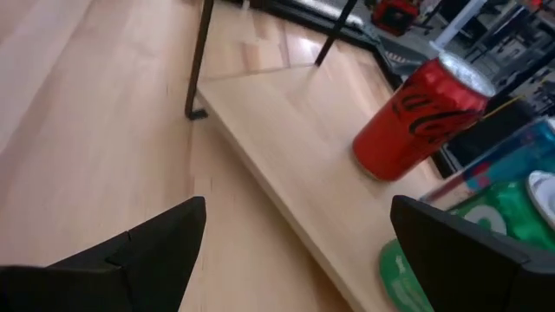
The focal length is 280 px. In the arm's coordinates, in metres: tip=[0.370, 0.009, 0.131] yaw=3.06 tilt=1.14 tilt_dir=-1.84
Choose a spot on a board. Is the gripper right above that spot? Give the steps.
Board: pixel (303, 148)
Spot straight below the gripper: (214, 302)
Offset right in the picture ≈ 0.056 m
Offset up in the picture ≈ 0.137 m
Picture right, in the arm's axes = (cos(yaw), sin(yaw)) = (cos(3.06), sin(3.06)) = (-0.997, 0.082)
Picture up, in the arm's axes = (-sin(yaw), cos(yaw)) = (-0.082, -0.997)
Move = offset right × picture right + offset up × picture up = 0.056 × (-0.997, 0.082) + 0.137 × (-0.082, -0.997) = (-0.067, -0.132) m
New position = tip + move = (0.370, 0.009) + (-0.067, -0.132) = (0.303, -0.123) m
Length of the move = √((-0.067)² + (-0.132)²) = 0.148 m
Lined up (within 0.02 m)? 0.148 ≥ 0.02, so no
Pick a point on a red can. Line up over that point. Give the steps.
Red can: pixel (416, 117)
Spot straight below the gripper: (214, 302)
Offset right in the picture ≈ 0.128 m
Offset up in the picture ≈ 0.133 m
Picture right, in the arm's axes = (cos(yaw), sin(yaw)) = (cos(3.06), sin(3.06)) = (-0.997, 0.082)
Picture up, in the arm's axes = (-sin(yaw), cos(yaw)) = (-0.082, -0.997)
Move = offset right × picture right + offset up × picture up = 0.128 × (-0.997, 0.082) + 0.133 × (-0.082, -0.997) = (-0.139, -0.122) m
New position = tip + move = (0.370, 0.009) + (-0.139, -0.122) = (0.231, -0.113) m
Length of the move = √((-0.139)² + (-0.122)²) = 0.185 m
Lined up already (within 0.02 m)? 0.185 ≥ 0.02, so no
